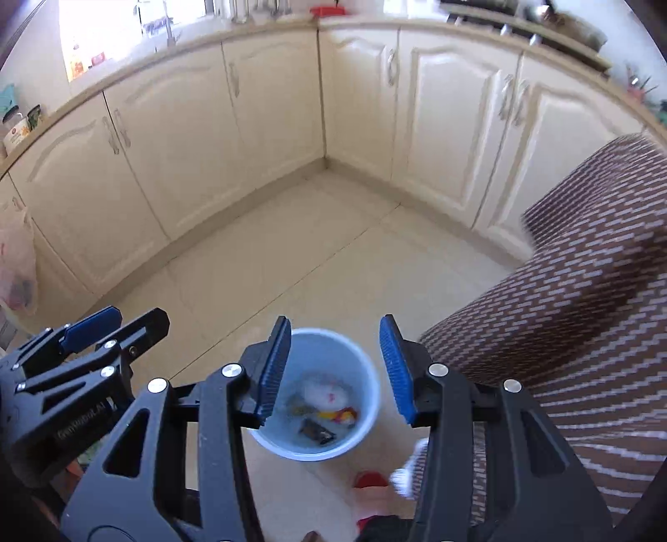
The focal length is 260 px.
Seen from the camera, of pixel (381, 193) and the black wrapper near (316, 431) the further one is pixel (381, 193).
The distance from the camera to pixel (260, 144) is 95.0 cm.
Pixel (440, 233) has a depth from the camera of 97.4 cm.
